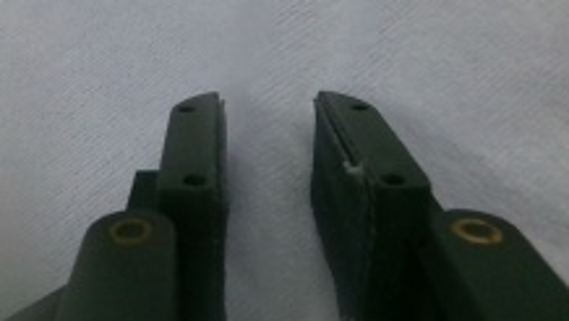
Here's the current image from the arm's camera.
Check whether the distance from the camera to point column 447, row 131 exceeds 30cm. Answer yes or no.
no
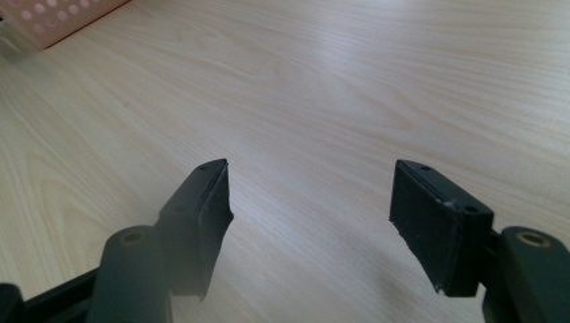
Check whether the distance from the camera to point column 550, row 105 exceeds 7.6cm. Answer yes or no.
yes
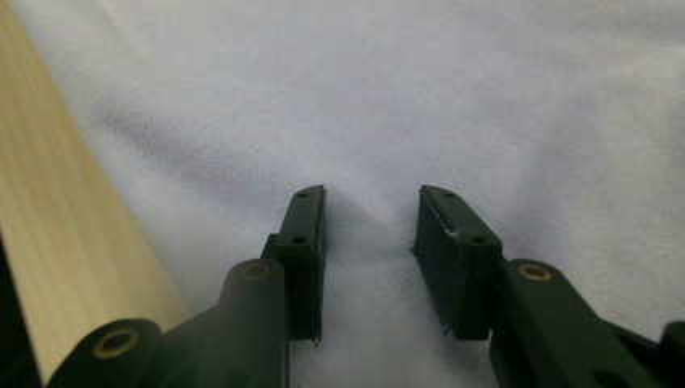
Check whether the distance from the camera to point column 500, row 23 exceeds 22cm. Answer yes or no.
no
